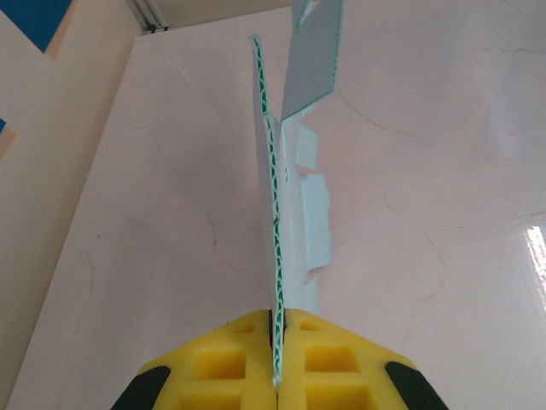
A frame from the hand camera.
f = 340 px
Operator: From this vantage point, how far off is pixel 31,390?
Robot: About 379 millimeters.
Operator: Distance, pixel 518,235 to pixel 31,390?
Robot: About 557 millimeters.
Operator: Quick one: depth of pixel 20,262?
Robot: About 416 millimeters.
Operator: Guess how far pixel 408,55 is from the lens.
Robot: About 478 millimeters.
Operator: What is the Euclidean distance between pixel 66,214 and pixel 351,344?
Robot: About 521 millimeters.
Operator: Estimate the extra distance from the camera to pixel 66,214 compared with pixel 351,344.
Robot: About 413 millimeters.
